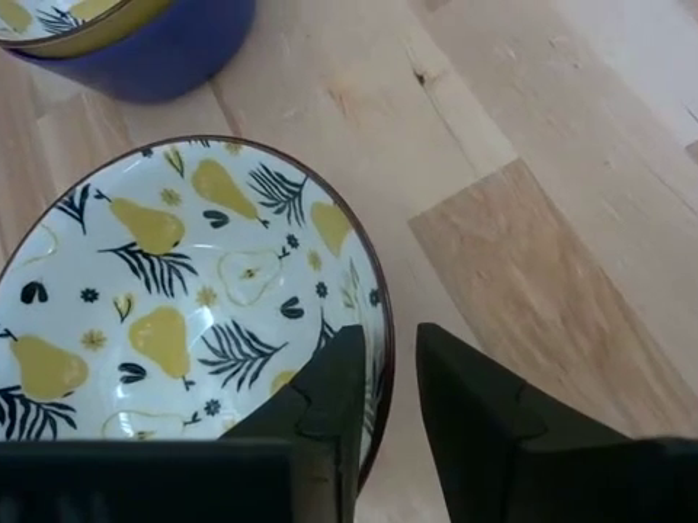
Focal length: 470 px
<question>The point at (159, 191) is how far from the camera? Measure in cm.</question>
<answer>about 14.1 cm</answer>
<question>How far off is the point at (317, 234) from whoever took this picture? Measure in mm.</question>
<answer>about 135 mm</answer>
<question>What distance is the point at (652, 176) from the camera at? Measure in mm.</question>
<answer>about 154 mm</answer>
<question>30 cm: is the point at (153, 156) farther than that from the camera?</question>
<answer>no</answer>
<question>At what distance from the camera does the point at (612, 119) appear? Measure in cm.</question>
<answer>about 16.2 cm</answer>
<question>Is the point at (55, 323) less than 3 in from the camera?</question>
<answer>no</answer>
